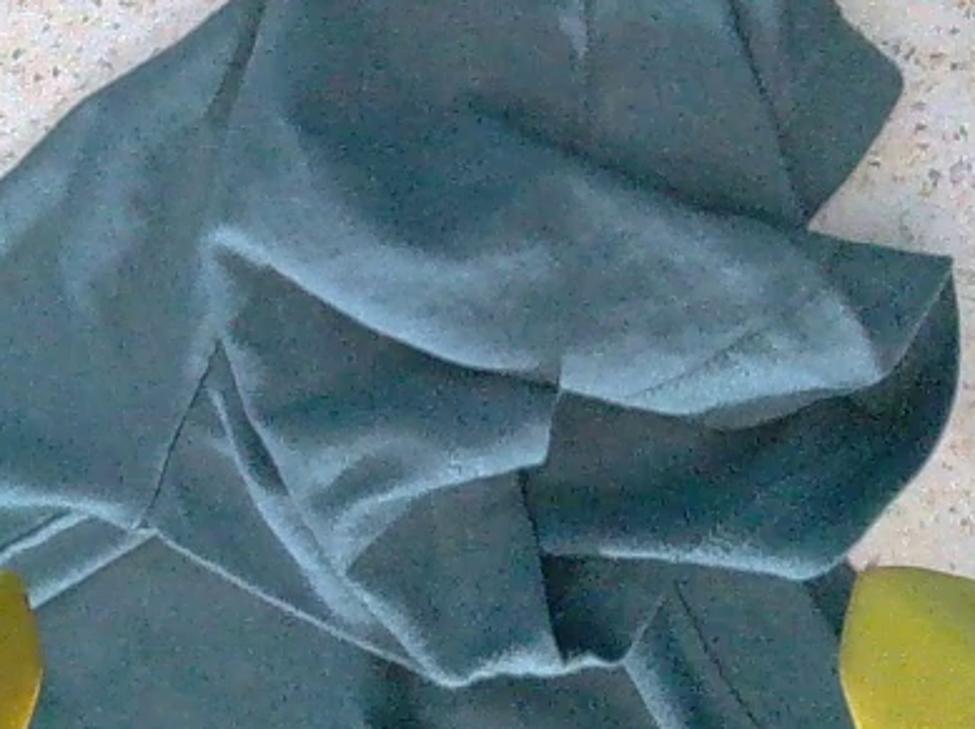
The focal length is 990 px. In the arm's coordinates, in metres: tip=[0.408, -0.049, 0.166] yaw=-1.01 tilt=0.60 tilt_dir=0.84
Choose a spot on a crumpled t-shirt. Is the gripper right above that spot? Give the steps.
Crumpled t-shirt: at (495, 221)
Spot straight below the gripper: (545, 475)
Gap right in the image ≈ -0.008 m
Gap up in the image ≈ 0.055 m
Image right, in the arm's axes = (cos(yaw), sin(yaw)) = (cos(-1.01), sin(-1.01)) = (0.532, -0.847)
Image up, in the arm's axes = (-sin(yaw), cos(yaw)) = (0.847, 0.532)
Move = gap right * image right + gap up * image up = -0.008 * (0.532, -0.847) + 0.055 * (0.847, 0.532) = (0.042, 0.036) m
New position = tip + move = (0.408, -0.049) + (0.042, 0.036) = (0.450, -0.013) m
Length of the move = sqrt(0.042^2 + 0.036^2) = 0.055 m
Lined up (within 0.02 m)? 0.055 >= 0.02, so no
